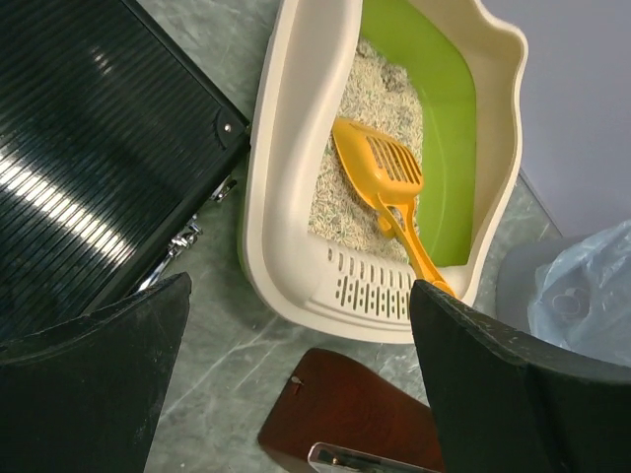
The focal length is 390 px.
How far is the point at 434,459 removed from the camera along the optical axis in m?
0.247

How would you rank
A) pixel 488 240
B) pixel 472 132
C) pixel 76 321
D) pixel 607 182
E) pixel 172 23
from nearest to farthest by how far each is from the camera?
1. pixel 76 321
2. pixel 172 23
3. pixel 488 240
4. pixel 472 132
5. pixel 607 182

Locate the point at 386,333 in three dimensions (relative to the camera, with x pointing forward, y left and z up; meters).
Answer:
(0.345, -0.065, -0.085)

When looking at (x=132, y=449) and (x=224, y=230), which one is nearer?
(x=132, y=449)

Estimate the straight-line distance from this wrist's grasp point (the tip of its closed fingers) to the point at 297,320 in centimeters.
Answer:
15.3

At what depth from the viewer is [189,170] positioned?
279 millimetres

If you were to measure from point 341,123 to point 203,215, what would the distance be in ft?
0.568

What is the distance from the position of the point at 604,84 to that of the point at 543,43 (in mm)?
100

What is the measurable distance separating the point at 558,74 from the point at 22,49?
610 mm

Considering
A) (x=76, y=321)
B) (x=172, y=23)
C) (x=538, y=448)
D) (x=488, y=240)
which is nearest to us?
(x=538, y=448)

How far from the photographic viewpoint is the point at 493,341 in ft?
0.278

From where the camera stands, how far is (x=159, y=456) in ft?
1.005

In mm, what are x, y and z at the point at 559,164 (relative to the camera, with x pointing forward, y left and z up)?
(650, -418, 128)

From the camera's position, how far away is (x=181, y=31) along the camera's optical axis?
348 mm

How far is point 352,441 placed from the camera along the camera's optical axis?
28.9 centimetres

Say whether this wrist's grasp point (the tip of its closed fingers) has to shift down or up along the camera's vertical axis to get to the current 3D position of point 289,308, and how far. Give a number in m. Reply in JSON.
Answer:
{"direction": "down", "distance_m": 0.035}

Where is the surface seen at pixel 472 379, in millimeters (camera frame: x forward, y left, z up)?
(88, -37, -32)

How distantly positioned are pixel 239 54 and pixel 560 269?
1.527ft

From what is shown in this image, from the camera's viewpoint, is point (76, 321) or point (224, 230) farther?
point (224, 230)

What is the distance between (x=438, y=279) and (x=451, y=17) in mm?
277

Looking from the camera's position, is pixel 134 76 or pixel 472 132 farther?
pixel 472 132

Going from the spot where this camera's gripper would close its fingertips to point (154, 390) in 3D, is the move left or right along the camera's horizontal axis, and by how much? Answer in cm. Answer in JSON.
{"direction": "left", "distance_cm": 4.3}

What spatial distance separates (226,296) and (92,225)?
139 millimetres

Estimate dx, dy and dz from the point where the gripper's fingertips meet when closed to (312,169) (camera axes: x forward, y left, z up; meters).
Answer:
(0.127, -0.004, 0.067)

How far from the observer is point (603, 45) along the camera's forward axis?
480 mm

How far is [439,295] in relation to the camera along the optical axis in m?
0.121

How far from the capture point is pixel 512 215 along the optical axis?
25.61 inches
